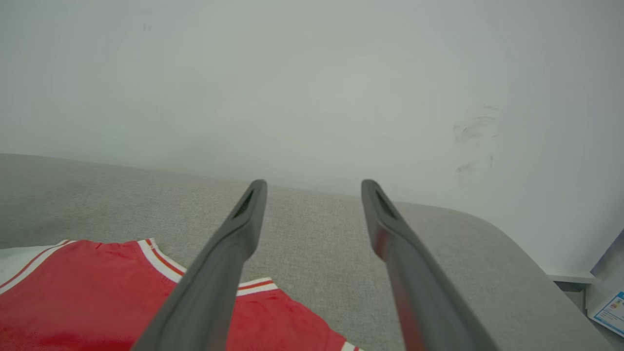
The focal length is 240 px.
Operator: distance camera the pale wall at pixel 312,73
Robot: 20.0 inches
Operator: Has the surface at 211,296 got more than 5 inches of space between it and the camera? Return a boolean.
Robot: False
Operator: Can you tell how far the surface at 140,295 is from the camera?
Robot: 8.0 inches
